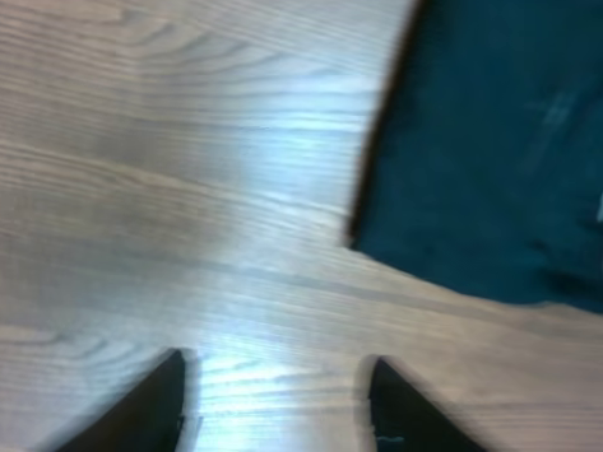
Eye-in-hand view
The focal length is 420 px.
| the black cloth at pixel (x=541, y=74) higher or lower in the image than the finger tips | higher |
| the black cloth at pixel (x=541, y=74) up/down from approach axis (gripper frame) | up by 2.9 cm |
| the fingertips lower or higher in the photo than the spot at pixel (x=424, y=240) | lower |
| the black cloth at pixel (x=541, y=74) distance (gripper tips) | 41.2 cm |
